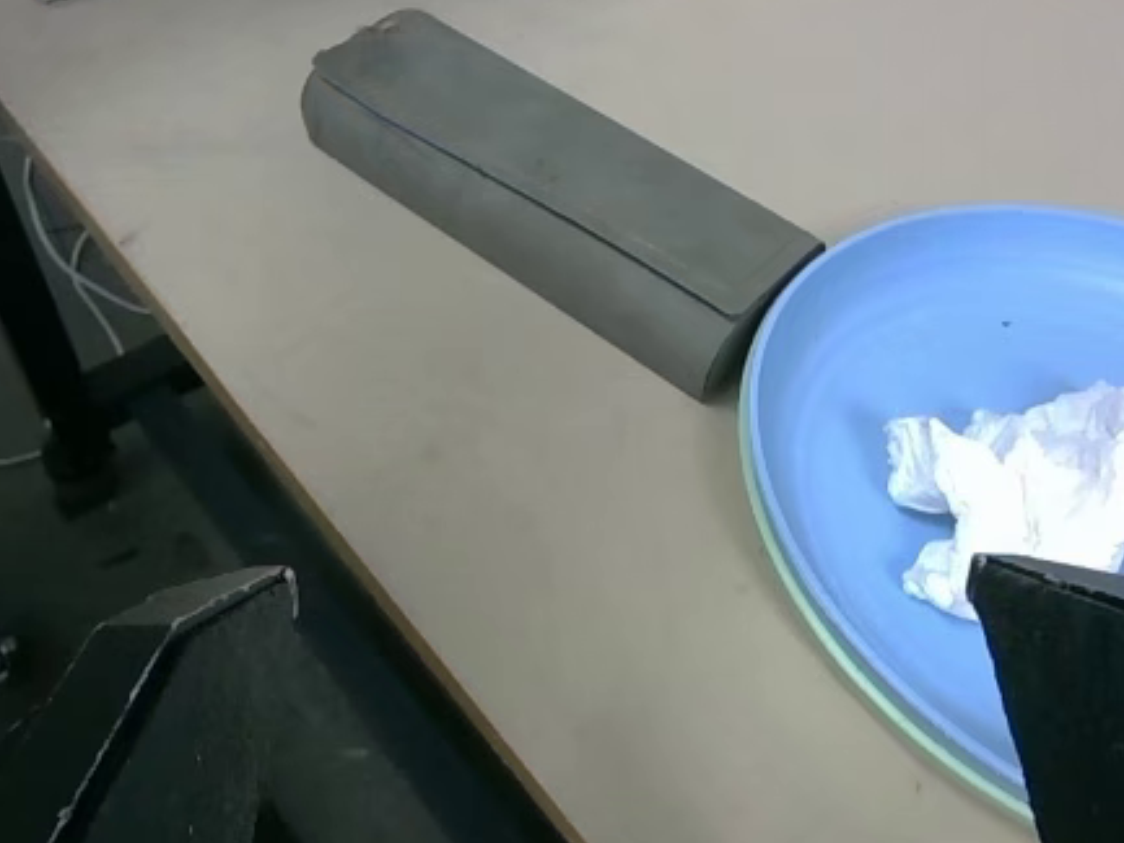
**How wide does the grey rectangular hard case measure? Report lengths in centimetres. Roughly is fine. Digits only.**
5

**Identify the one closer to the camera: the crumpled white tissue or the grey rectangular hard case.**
crumpled white tissue

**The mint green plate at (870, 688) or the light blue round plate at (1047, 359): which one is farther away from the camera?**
light blue round plate

